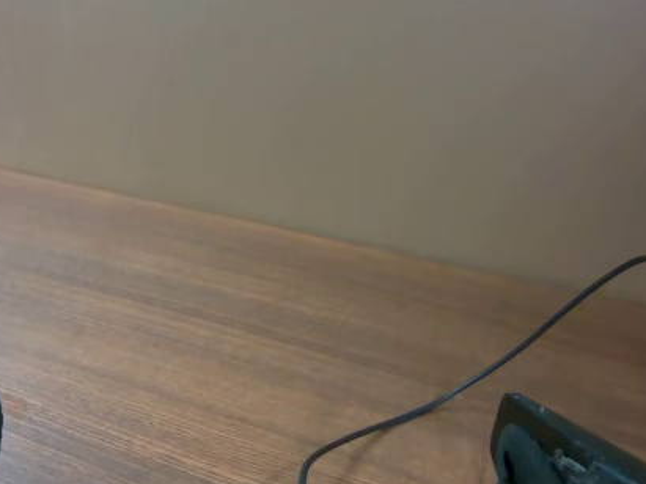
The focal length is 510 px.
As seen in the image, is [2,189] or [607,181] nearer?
[607,181]

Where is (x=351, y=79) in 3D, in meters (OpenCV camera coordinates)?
(0.029, -0.179, 0.567)

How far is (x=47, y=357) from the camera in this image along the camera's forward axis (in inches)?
14.13

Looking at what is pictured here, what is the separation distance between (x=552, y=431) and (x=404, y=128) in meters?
0.52

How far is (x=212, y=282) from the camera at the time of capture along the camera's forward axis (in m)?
0.50

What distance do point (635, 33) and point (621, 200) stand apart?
0.544 feet

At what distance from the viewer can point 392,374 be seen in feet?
1.38

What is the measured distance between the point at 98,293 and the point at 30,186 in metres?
0.29

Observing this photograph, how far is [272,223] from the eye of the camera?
0.65 metres

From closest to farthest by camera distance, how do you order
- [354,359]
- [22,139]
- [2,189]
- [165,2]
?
1. [354,359]
2. [165,2]
3. [2,189]
4. [22,139]

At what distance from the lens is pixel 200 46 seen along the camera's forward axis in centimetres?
57.5

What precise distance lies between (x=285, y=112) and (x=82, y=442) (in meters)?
0.41

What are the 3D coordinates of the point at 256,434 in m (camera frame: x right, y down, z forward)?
(-0.044, 0.127, 0.336)

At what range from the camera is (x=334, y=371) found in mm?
410

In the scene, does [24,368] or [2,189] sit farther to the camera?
[2,189]

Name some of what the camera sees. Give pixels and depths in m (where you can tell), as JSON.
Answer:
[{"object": "plain wall", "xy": [300, 74], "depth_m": 0.572}, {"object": "cable", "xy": [488, 371]}]

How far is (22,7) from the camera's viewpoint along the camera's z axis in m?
0.58

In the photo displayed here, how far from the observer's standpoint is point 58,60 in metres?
0.61
